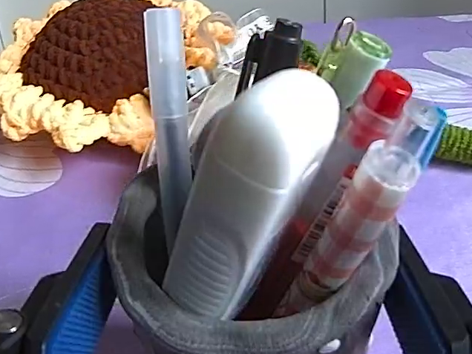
To reach the red-capped pen located at [370, 112], which vertical direction in the picture must the checked pen located at [364, 217] travel?
[A] up [B] down
[A] up
Given that the wide white correction-tape case located at [258, 179] won't move, must the checked pen located at [364, 217] go left or right to reach it?
[A] right [B] left
[B] left
Quick one: in the image, is the red-capped pen located at [370, 112] right of the wide white correction-tape case located at [258, 179] or left of it?
[A] left [B] right
[B] right
